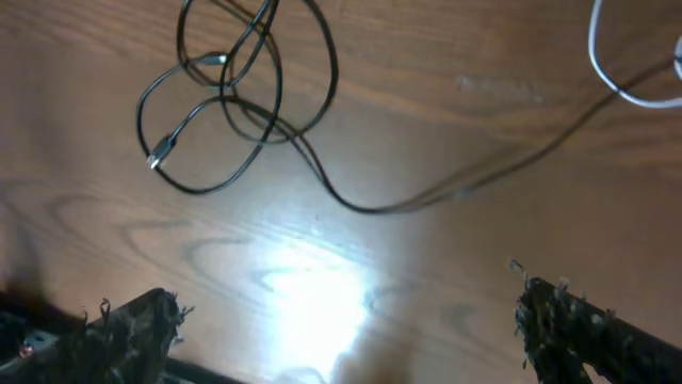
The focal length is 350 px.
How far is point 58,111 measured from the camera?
1.440 ft

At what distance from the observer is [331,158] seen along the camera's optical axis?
0.38 m

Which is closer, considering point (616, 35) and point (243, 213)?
point (616, 35)

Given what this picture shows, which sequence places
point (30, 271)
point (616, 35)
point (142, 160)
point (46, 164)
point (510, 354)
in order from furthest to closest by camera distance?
point (30, 271) > point (46, 164) > point (142, 160) > point (510, 354) > point (616, 35)

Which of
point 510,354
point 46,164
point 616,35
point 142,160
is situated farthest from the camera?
point 46,164

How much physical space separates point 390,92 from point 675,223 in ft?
0.98

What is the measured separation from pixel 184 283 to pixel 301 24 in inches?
13.69

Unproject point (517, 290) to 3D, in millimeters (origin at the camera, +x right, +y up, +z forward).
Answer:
(192, -107, 366)

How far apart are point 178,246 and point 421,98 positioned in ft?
1.13

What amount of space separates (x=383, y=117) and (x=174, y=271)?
1.080ft

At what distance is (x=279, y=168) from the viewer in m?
0.39

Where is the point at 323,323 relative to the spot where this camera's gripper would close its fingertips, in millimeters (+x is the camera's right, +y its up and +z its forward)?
(-17, -127, 325)

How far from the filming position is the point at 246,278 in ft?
1.41

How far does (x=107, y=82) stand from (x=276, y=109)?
0.725 ft

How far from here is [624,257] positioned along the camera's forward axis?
340 millimetres

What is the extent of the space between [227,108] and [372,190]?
7.43 inches

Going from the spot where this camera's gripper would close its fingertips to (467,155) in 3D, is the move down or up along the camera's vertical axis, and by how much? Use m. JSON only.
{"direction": "up", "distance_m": 0.071}

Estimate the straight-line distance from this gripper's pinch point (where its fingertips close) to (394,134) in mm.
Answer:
290

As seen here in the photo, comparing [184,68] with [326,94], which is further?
[184,68]

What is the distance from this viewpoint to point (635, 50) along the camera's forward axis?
30.8 cm

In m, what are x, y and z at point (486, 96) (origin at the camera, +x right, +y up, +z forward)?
(0.146, 0.092, 0.339)

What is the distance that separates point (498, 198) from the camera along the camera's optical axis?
0.35 m

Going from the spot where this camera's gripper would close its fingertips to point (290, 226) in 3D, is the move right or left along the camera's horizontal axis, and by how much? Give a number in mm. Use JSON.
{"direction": "left", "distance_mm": 55}

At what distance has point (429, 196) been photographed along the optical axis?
14.46 inches

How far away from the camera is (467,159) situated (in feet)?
1.16

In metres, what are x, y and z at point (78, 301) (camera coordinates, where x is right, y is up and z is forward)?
(-0.373, -0.159, 0.493)
